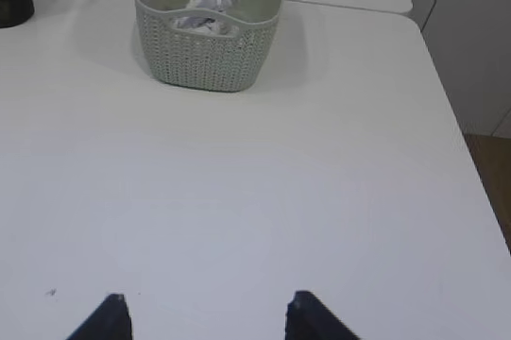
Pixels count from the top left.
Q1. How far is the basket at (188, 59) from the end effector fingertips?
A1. 0.408m

